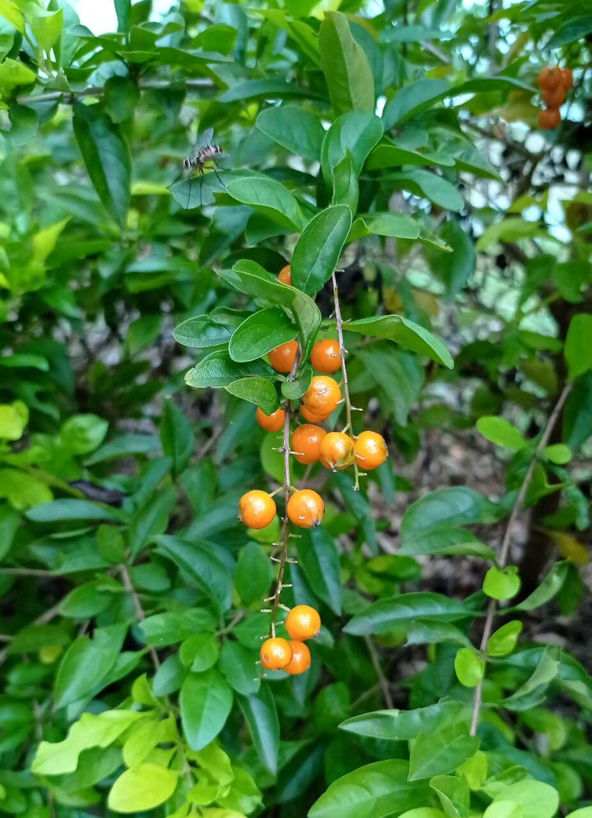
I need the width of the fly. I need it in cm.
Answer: 1.4 centimeters
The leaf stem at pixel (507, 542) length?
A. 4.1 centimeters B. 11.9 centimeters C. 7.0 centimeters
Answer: B
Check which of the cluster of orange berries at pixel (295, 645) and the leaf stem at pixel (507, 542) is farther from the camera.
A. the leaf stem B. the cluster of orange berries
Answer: A
